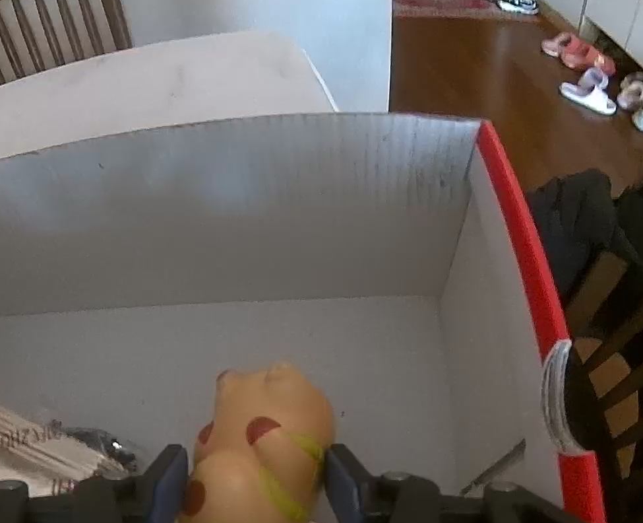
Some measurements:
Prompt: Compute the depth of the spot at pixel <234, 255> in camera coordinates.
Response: 0.220 meters

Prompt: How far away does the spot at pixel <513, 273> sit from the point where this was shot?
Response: 0.140 meters

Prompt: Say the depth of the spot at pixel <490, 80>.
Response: 1.796 meters

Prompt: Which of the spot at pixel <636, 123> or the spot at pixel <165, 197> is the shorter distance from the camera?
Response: the spot at pixel <165, 197>

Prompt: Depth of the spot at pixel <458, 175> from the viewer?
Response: 0.183 meters

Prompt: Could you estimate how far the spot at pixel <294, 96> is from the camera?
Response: 0.370 meters

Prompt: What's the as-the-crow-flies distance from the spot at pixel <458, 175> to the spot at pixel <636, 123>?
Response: 1.982 meters

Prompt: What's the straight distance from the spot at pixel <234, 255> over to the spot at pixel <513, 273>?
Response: 0.126 meters

